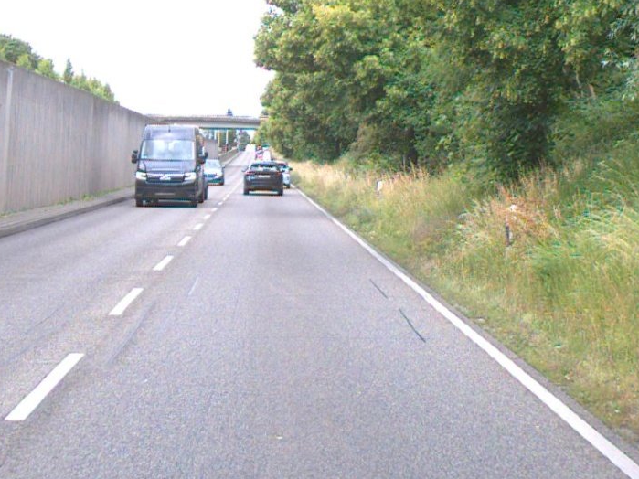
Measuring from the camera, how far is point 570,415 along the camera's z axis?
9.22 meters

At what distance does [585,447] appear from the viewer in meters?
8.18

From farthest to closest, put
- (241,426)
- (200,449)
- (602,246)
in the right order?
(602,246) > (241,426) > (200,449)

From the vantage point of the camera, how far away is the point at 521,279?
16.7 meters

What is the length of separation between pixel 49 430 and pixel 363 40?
3276cm

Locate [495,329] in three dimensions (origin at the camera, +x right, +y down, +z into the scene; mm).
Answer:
(1619, 786, 13722)

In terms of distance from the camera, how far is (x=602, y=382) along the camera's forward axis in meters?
10.4

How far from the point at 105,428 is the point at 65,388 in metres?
1.45

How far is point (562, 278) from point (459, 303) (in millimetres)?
1717

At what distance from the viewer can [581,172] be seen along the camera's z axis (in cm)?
2014

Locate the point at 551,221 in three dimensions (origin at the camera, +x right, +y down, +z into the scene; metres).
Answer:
(2.63, -0.20, 16.80)

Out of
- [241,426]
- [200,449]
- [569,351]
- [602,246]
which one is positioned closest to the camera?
[200,449]

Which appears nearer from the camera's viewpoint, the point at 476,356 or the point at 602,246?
the point at 476,356

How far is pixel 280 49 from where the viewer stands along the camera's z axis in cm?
4287

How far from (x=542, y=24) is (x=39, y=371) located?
503 inches

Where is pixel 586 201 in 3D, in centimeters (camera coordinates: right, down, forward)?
(322, -44, 1784)

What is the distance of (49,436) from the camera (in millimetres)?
8322

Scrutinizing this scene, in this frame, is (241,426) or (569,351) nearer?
(241,426)

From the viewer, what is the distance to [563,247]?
49.9 ft

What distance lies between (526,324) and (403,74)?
26703mm

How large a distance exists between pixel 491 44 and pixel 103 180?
107ft

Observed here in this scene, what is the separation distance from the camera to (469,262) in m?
18.7
